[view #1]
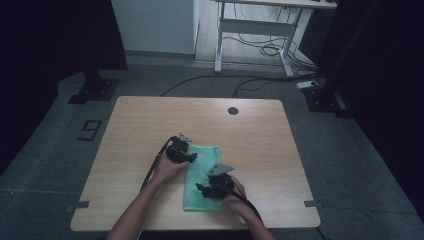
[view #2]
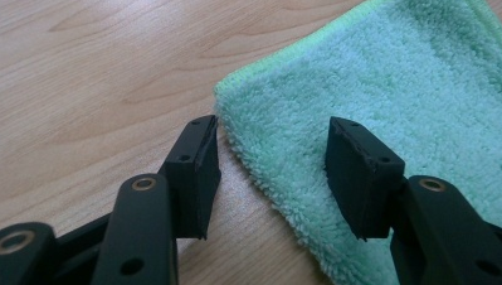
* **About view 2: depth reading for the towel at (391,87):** 11.2 centimetres
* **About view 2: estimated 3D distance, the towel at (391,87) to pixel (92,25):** 14.2 centimetres
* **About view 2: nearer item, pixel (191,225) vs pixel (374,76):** Pixel (191,225)
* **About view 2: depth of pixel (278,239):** 10.0 centimetres
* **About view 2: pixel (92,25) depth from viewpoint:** 13.3 centimetres
